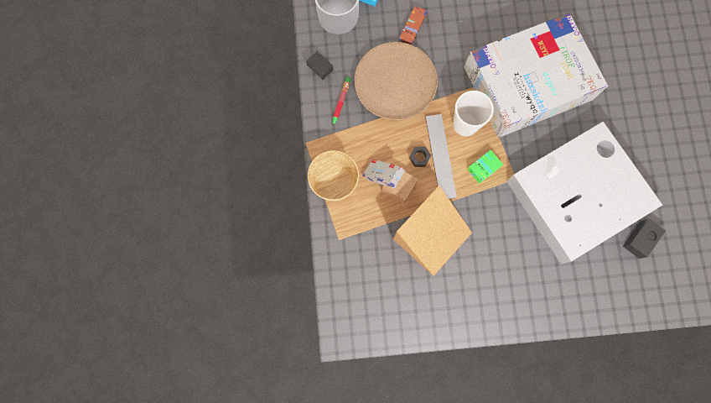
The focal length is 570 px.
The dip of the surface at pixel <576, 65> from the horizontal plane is 0 deg.
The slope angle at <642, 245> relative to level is 1 deg.
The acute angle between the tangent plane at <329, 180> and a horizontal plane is 0 deg.
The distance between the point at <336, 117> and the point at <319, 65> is 5 in.
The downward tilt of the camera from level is 78 deg.
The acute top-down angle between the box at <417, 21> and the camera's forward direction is 26 deg.
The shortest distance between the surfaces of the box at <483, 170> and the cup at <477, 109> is 2 in.
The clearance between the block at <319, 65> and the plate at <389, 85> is 2 in.
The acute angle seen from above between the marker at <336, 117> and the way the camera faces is 18 deg.
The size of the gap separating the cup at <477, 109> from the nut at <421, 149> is 3 in.
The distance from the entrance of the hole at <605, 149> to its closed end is 2 in.
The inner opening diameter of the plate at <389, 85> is 7 in.
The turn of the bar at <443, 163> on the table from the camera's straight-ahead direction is 7 deg.
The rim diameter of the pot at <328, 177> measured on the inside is 4 in.
